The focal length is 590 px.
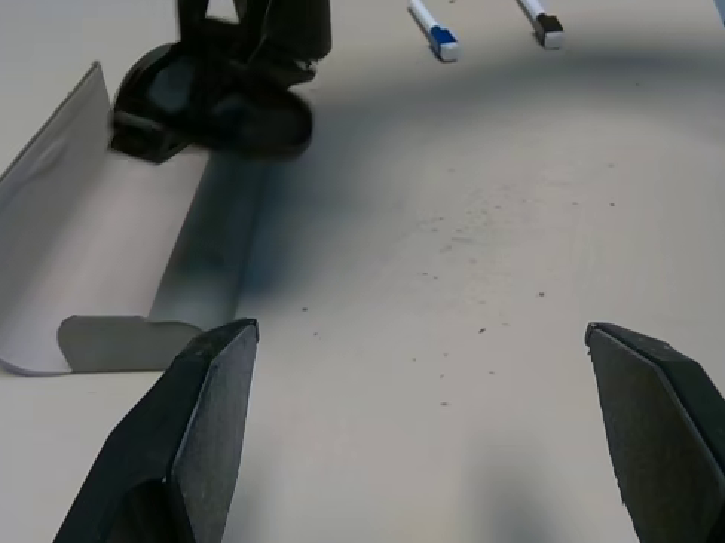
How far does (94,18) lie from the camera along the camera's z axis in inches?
19.81

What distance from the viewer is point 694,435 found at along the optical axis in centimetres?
8.1

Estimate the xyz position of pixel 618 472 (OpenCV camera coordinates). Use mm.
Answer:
(46, 36, 103)

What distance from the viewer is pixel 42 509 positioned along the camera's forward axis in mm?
171

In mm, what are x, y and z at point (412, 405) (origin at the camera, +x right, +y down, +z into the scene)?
(16, 43, 186)

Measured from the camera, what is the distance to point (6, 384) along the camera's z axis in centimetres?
20.9

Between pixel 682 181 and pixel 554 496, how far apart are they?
0.554ft

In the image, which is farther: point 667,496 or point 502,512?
point 502,512

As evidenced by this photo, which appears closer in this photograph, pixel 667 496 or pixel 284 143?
pixel 667 496

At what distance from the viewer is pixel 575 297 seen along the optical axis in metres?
0.21

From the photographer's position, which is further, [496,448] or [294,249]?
[294,249]

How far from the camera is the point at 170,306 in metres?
0.20

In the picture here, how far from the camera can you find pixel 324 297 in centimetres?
22.7

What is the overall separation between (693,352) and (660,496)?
12.0 centimetres

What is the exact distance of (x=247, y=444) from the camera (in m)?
0.18

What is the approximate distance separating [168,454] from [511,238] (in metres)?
0.19

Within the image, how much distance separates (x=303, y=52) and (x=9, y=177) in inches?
8.75

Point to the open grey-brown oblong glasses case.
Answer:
(98,263)
